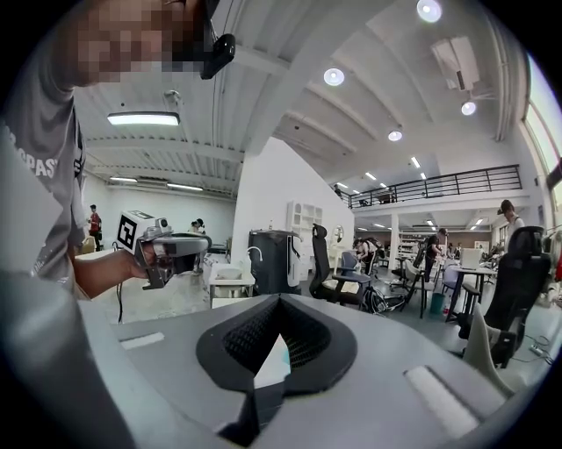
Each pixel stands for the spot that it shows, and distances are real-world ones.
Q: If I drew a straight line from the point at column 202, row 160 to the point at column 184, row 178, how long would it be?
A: 4.8 feet
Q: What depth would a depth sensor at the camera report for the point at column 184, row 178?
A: 11.9 feet
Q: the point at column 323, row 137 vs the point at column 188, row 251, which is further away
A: the point at column 323, row 137
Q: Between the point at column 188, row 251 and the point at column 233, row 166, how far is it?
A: 11.3 feet
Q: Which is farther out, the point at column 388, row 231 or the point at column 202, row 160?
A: the point at column 388, row 231
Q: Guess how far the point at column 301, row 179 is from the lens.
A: 11.5 feet
